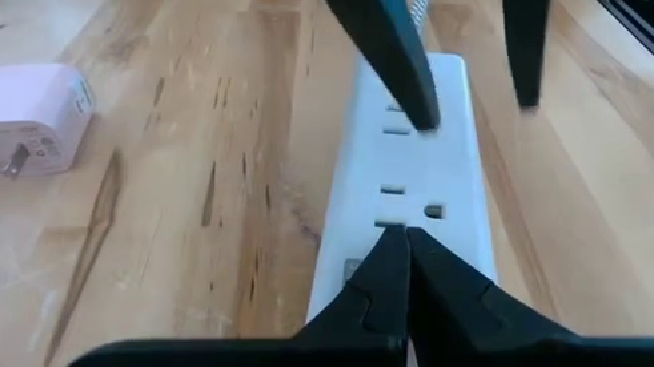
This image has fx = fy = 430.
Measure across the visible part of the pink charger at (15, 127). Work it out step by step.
Actual size ≈ 4.9 cm
Edge pixels: (9, 67), (21, 174)
Size in the image = √((21 - 9)² + (174 - 67)²) = 108 px
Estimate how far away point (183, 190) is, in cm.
18.7
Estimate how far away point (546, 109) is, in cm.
23.9
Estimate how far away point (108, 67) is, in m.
0.254
